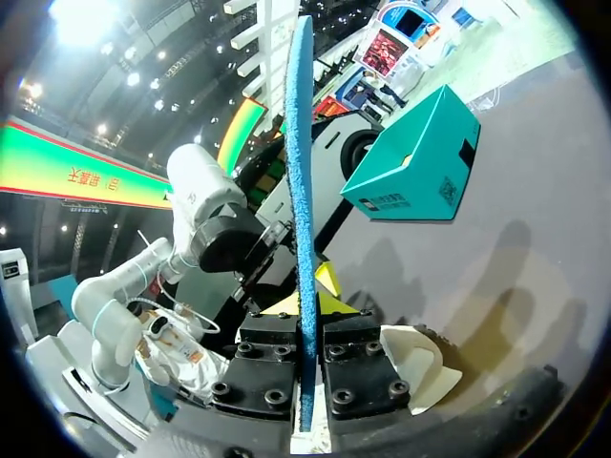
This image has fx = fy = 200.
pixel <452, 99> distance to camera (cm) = 31.3
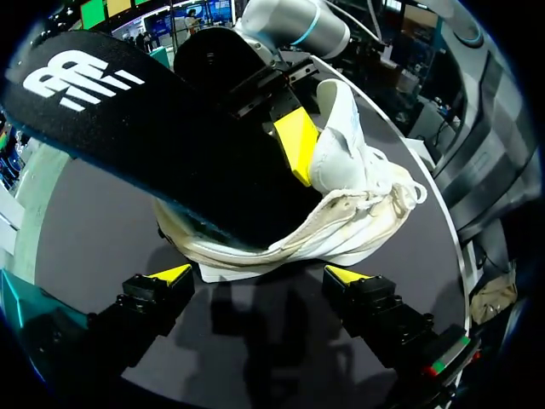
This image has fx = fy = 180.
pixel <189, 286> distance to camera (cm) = 10.7
